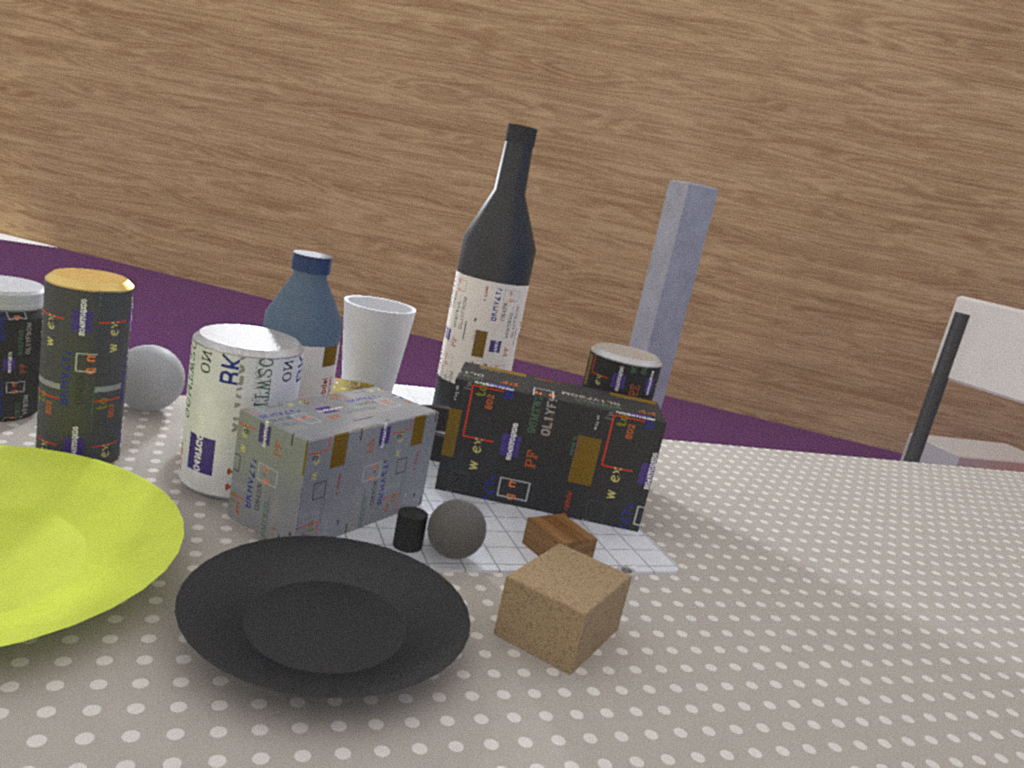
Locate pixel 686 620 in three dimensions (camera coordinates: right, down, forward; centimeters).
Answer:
(11.5, 15.5, 51.8)

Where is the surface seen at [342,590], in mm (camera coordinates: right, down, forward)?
(-98, 120, 458)

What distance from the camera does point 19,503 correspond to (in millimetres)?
482

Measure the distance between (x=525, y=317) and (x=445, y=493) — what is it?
3.45 meters

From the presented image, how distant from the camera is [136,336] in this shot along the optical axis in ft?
10.25

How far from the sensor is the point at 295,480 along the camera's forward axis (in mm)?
485

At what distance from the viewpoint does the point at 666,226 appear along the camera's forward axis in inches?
88.04

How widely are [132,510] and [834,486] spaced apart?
70.9 centimetres

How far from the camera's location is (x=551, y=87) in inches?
149.46

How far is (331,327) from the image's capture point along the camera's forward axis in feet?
2.00

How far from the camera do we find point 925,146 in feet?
11.61

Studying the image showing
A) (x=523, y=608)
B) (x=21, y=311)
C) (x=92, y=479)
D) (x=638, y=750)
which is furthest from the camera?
(x=21, y=311)

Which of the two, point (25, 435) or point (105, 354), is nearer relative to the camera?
point (105, 354)

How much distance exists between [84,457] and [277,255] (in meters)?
3.92

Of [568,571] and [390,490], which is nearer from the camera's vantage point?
[568,571]

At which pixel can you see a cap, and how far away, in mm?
(410, 529), 521 mm

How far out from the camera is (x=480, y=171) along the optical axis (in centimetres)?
394.6

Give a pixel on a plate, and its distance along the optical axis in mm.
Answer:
(322, 616), 429 mm

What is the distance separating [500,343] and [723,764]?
48.2 centimetres
